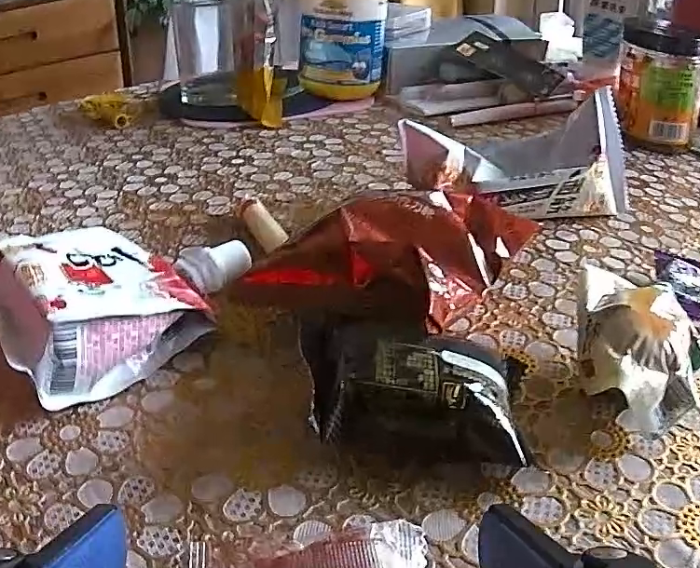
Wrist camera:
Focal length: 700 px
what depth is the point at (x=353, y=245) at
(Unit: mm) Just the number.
230

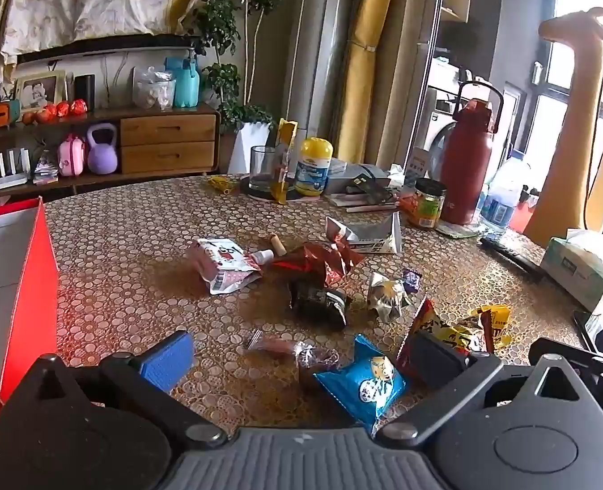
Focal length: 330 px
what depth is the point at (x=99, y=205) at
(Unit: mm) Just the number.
504

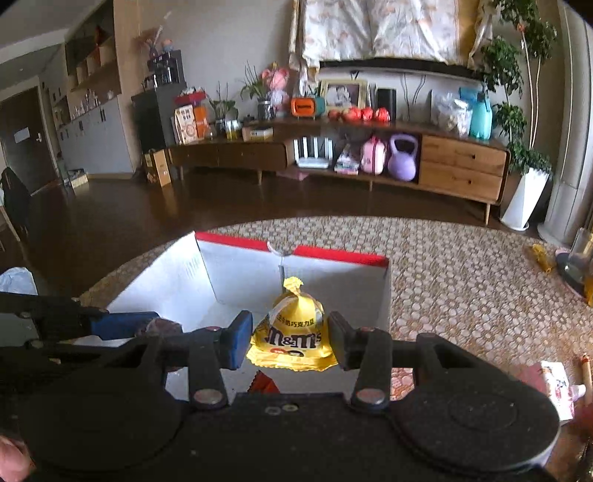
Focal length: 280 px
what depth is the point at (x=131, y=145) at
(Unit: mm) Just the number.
2340

